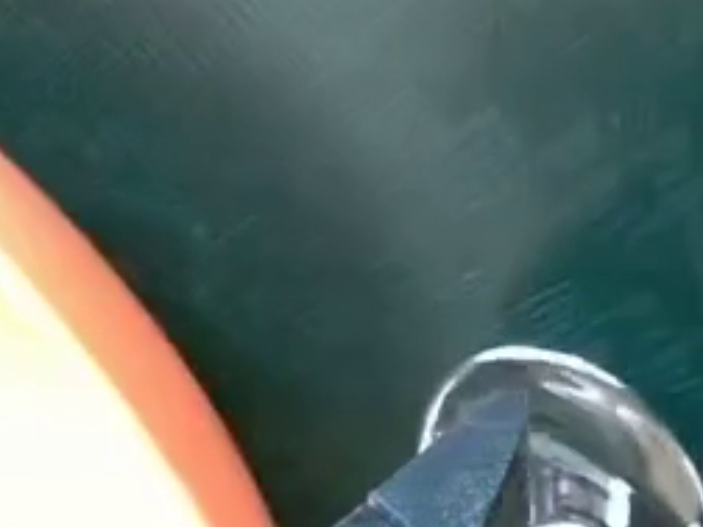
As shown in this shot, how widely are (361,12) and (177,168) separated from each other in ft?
0.131

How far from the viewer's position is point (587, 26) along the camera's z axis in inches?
4.17

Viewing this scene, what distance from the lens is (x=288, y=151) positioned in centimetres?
13.3

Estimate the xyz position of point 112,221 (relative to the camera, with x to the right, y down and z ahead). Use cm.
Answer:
(-3.6, -0.7, 15.3)

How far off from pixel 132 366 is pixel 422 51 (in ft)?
0.171

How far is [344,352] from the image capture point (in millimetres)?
144

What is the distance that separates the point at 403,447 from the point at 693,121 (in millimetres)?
72

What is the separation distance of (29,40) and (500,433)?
0.314 ft

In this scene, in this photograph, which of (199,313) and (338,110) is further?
(199,313)

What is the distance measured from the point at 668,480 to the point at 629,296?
0.025 meters

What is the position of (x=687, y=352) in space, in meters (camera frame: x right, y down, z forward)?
(0.046, 0.012, 0.118)

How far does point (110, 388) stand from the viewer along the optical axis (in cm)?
11.0

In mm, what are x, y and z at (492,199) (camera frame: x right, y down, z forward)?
(19, -9, 122)

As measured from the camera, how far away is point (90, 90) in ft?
0.470

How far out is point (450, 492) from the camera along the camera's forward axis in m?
0.075

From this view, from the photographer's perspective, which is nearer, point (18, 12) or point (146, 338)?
point (146, 338)

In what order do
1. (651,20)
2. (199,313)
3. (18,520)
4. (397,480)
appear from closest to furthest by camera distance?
1. (397,480)
2. (651,20)
3. (199,313)
4. (18,520)

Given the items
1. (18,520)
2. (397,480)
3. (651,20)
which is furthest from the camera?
(18,520)

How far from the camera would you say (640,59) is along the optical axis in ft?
0.344

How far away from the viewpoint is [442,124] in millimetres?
120

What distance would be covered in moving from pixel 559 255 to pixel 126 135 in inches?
2.64

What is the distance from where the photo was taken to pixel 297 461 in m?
0.159

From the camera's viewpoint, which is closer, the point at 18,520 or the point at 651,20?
the point at 651,20
